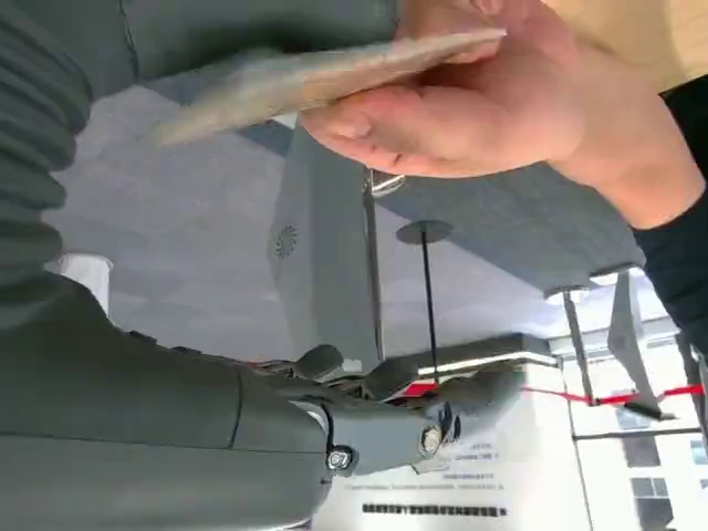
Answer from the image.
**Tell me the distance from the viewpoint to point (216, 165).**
186.2 centimeters

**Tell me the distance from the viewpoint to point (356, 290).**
126.2 centimeters

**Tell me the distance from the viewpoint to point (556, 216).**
241.9 centimeters

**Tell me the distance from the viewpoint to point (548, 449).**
468.9 centimeters

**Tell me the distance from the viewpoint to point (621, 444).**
448.7 centimeters

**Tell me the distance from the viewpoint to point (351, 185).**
137.6 centimeters

